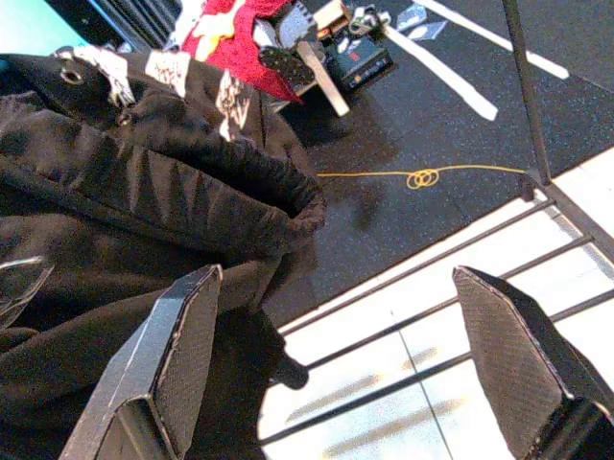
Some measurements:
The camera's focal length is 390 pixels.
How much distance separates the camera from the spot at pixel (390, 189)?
119.9 centimeters.
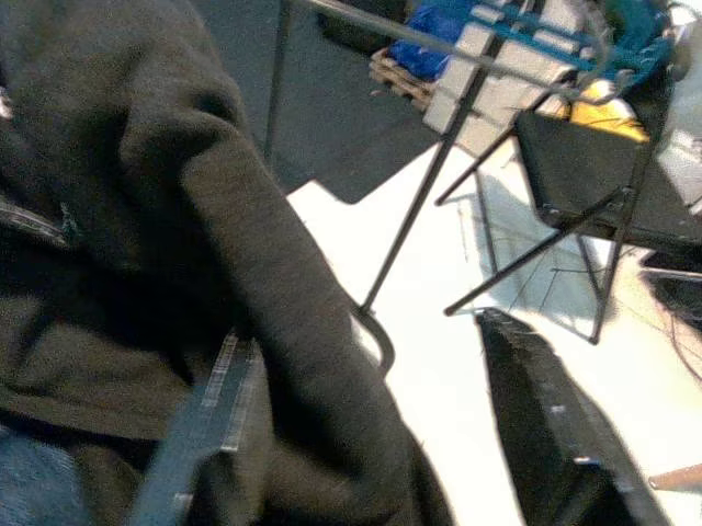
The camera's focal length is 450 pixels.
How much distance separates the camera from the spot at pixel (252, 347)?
9.5 centimeters.
